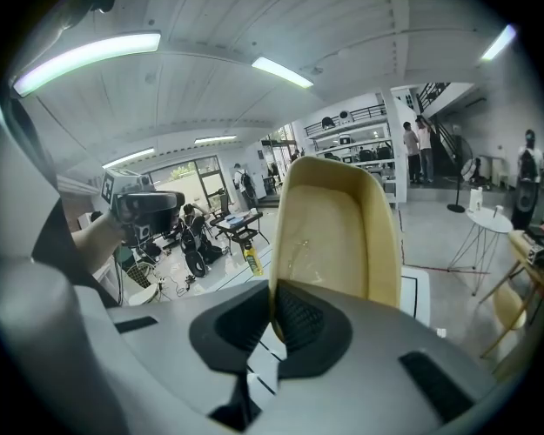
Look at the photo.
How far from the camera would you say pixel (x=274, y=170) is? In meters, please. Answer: approximately 5.961 m
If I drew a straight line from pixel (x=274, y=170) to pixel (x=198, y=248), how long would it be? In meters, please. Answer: approximately 5.048 m
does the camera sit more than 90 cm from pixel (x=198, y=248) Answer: yes
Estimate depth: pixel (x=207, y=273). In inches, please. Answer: approximately 78.6 in
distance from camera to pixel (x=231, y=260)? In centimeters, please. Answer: approximately 221.0 cm
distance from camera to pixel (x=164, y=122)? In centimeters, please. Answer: approximately 175.7 cm
